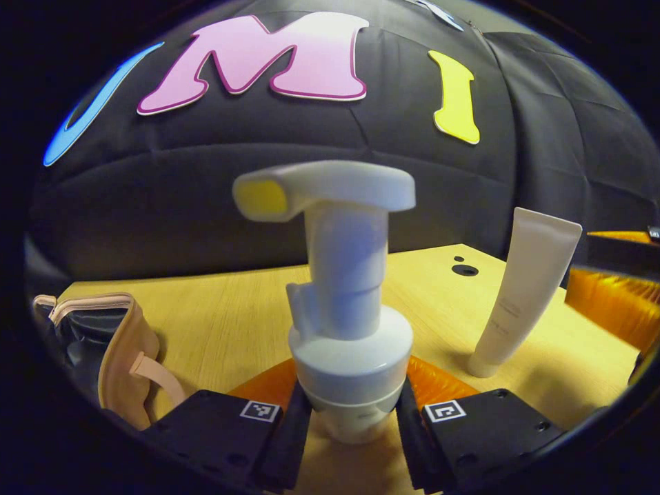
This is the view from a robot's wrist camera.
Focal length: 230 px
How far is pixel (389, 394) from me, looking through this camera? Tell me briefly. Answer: Measured from the camera, pixel (389, 394) is 6.9 cm away.
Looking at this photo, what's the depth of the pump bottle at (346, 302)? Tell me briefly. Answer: From the lens, the pump bottle at (346, 302) is about 6.5 cm away.
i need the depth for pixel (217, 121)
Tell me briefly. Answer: The z-distance from the camera to pixel (217, 121) is 24.2 cm.
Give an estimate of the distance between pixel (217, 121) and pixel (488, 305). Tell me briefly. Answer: The straight-line distance between pixel (217, 121) and pixel (488, 305) is 51.2 cm.
